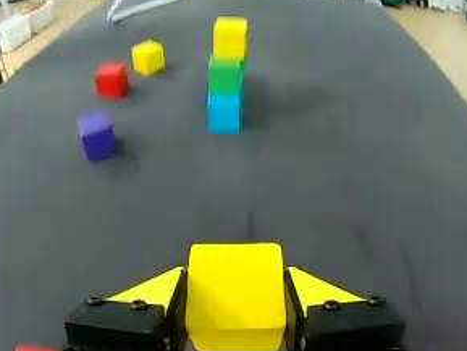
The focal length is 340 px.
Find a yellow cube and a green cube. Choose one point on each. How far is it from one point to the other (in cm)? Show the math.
Yellow cube: pixel (231, 29), depth ≈ 31.2 cm
Green cube: pixel (225, 71), depth ≈ 31.3 cm
Difference in the image plane ≈ 4.2 cm
Depth difference = 31.3 - 31.2 = 0.1 cm
Total distance = √(difference in the image plane² + depth difference²) = √(4.2² + 0.1²) = 4.2 cm
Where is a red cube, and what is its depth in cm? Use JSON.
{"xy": [113, 86], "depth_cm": 36.9}
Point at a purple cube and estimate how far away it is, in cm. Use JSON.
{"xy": [99, 139], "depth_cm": 28.4}
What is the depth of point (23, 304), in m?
0.177
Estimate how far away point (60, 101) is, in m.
0.375
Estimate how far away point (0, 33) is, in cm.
235.4
